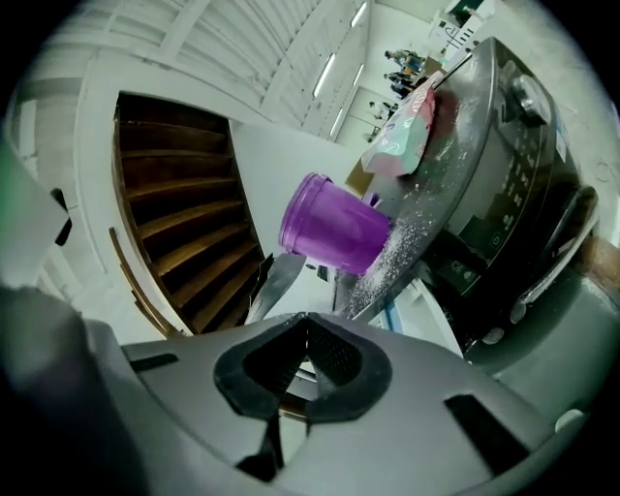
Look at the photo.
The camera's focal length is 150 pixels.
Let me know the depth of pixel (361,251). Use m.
0.235 metres.
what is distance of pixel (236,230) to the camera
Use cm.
I'd say 151.7 centimetres.
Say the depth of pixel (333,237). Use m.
It's about 0.236 metres away.
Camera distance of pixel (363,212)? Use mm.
Looks like 227 millimetres.
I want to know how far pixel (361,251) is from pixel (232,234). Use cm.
Somewhere around 152.1 centimetres.
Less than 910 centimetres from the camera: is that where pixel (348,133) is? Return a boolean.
true
